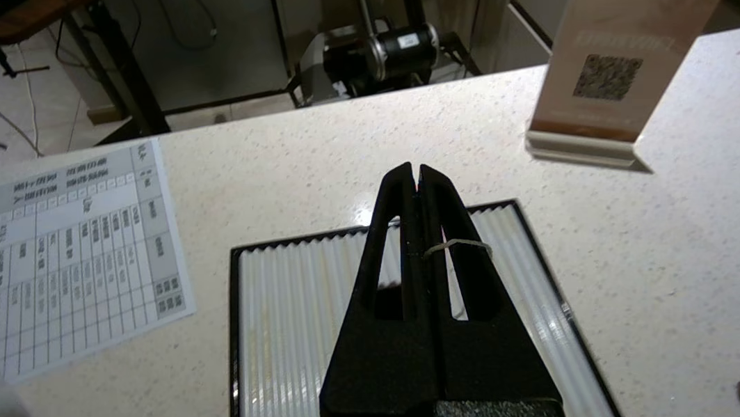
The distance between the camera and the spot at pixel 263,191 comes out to 41.4 cm.
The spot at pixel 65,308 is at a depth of 35.3 cm.
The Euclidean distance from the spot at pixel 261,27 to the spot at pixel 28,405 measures 164.0 cm.
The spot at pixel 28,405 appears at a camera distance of 30.9 cm.
